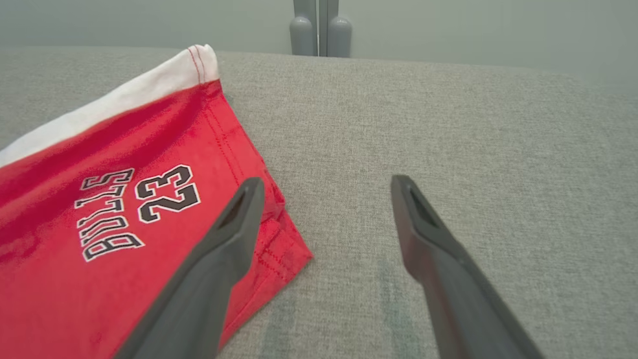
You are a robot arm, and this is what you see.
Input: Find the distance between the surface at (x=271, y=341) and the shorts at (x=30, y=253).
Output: About 13.0 cm apart.
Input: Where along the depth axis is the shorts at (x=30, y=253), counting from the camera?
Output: About 15.8 cm.
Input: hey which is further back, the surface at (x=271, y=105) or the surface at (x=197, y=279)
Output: Looks like the surface at (x=271, y=105).
